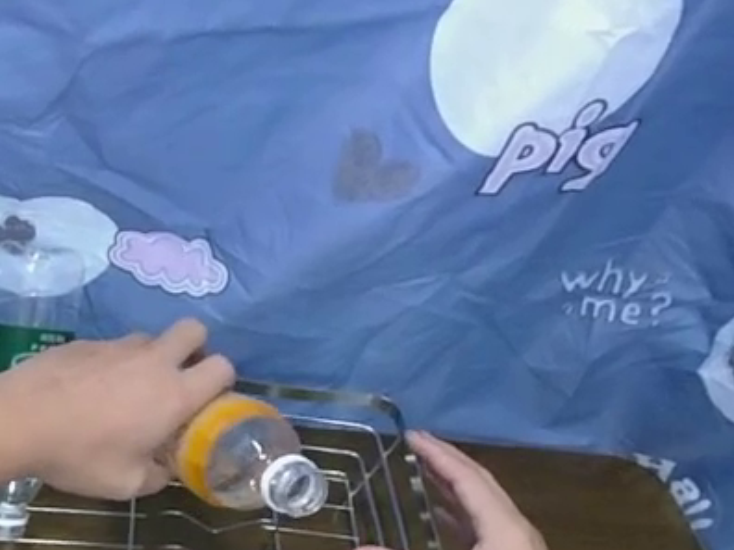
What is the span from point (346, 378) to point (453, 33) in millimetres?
342

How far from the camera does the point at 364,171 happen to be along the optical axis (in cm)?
61.2

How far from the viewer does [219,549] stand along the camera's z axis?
0.655 metres

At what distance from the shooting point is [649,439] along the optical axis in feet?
2.881

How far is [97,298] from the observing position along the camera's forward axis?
2.211 ft

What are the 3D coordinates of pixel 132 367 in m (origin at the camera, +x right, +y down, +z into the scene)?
(-0.114, 0.050, 0.444)

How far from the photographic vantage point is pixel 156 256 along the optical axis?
26.11 inches

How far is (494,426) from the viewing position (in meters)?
0.887

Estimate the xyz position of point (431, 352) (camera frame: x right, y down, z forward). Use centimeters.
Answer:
(5.0, 7.1, 78.8)

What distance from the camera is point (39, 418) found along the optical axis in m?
0.409

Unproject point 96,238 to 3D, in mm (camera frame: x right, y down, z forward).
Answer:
(-191, -30, 647)

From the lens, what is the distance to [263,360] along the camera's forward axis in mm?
727

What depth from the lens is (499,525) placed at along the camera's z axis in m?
0.493
